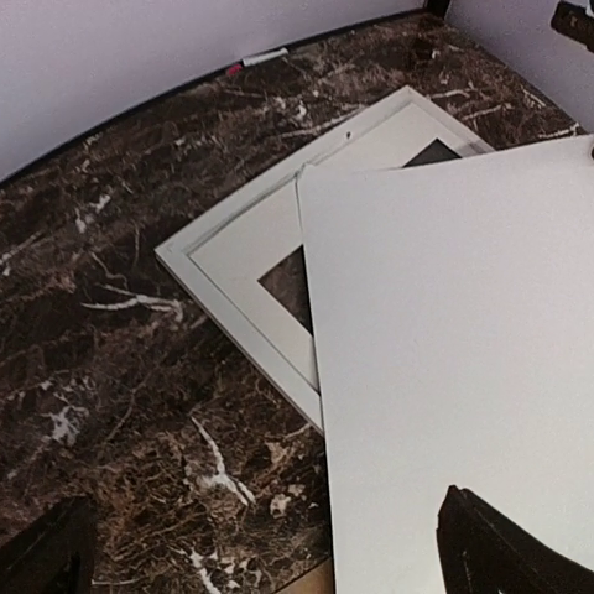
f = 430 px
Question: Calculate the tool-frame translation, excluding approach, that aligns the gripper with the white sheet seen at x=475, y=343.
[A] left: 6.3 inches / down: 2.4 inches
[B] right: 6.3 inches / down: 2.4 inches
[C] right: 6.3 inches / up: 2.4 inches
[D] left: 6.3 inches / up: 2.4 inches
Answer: [B] right: 6.3 inches / down: 2.4 inches

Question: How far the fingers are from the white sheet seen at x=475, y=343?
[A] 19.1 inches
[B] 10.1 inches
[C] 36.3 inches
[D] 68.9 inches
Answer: [B] 10.1 inches

